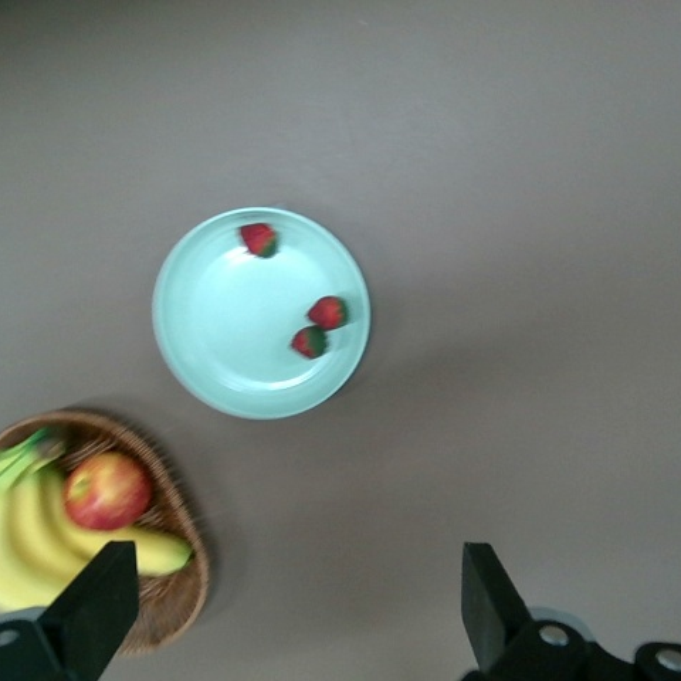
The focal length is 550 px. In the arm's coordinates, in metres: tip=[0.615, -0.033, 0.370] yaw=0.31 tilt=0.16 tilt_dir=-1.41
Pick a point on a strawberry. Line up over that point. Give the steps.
Strawberry: pixel (327, 312)
Spot straight below the gripper: (333, 321)
Error right in the picture ≈ -0.007 m
Error up in the picture ≈ 0.008 m
Picture right, in the arm's axes = (cos(yaw), sin(yaw)) = (cos(0.31), sin(0.31)) = (0.952, 0.305)
Picture up, in the arm's axes = (-sin(yaw), cos(yaw)) = (-0.305, 0.952)
Move = error right * picture right + error up * picture up = -0.007 * (0.952, 0.305) + 0.008 * (-0.305, 0.952) = (-0.009, 0.005) m
Target = tip + move = (0.615, -0.033) + (-0.009, 0.005) = (0.606, -0.028) m
Distance to move = sqrt((-0.009)^2 + 0.005^2) = 0.010 m
Lined up to begin with (within 0.02 m)? 0.010 < 0.02, so yes
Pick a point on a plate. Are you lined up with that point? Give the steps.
Plate: pixel (229, 308)
Spot straight below the gripper: (333, 321)
Error right in the picture ≈ -0.101 m
Error up in the picture ≈ 0.010 m
Picture right, in the arm's axes = (cos(yaw), sin(yaw)) = (cos(0.31), sin(0.31)) = (0.952, 0.305)
Picture up, in the arm's axes = (-sin(yaw), cos(yaw)) = (-0.305, 0.952)
Move = error right * picture right + error up * picture up = -0.101 * (0.952, 0.305) + 0.010 * (-0.305, 0.952) = (-0.099, -0.021) m
Target = tip + move = (0.615, -0.033) + (-0.099, -0.021) = (0.516, -0.054) m
Distance to move = sqrt((-0.099)^2 + (-0.021)^2) = 0.101 m
Lined up (within 0.02 m)? 0.101 >= 0.02, so no
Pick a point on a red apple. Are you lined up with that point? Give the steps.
Red apple: pixel (109, 488)
Spot straight below the gripper: (333, 321)
Error right in the picture ≈ -0.212 m
Error up in the picture ≈ -0.148 m
Picture right, in the arm's axes = (cos(yaw), sin(yaw)) = (cos(0.31), sin(0.31)) = (0.952, 0.305)
Picture up, in the arm's axes = (-sin(yaw), cos(yaw)) = (-0.305, 0.952)
Move = error right * picture right + error up * picture up = -0.212 * (0.952, 0.305) + (-0.148) * (-0.305, 0.952) = (-0.157, -0.206) m
Target = tip + move = (0.615, -0.033) + (-0.157, -0.206) = (0.458, -0.239) m
Distance to move = sqrt((-0.157)^2 + (-0.206)^2) = 0.259 m
Lined up (within 0.02 m)? 0.259 >= 0.02, so no
